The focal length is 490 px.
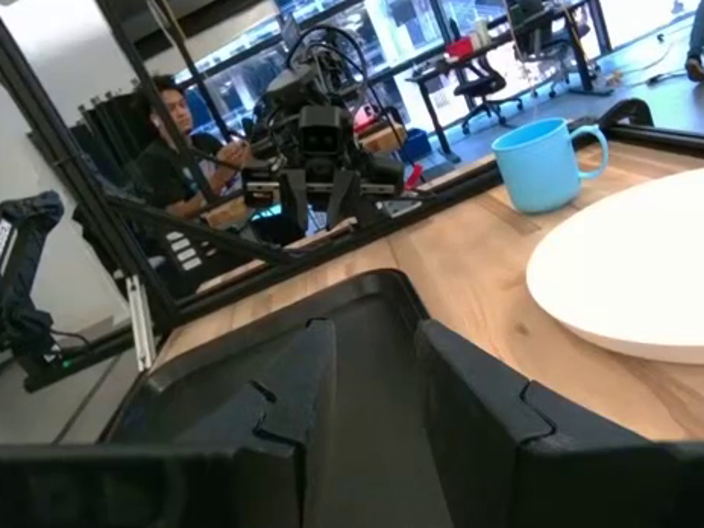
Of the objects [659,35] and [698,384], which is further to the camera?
[659,35]

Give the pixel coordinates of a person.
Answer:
(166,143)

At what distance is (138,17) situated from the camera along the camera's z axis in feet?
11.216

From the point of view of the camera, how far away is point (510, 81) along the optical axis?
419.1cm

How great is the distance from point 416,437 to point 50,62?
12.844ft

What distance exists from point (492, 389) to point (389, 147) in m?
1.791

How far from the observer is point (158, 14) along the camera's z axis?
3.406 meters

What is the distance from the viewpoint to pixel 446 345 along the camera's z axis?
92mm

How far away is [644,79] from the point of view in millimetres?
3601

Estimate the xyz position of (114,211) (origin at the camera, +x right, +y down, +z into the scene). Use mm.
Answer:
(-364, -80, 748)

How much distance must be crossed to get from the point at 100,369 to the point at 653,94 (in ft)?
12.606

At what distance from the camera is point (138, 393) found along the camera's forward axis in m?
0.592

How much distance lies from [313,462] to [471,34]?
4539 mm

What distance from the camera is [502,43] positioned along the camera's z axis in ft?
13.294

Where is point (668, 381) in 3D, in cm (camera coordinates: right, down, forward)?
(19.2, 7.1, 30.3)

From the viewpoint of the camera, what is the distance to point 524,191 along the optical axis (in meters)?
0.591

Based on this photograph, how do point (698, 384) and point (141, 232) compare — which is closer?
point (698, 384)

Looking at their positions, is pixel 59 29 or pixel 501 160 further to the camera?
pixel 59 29
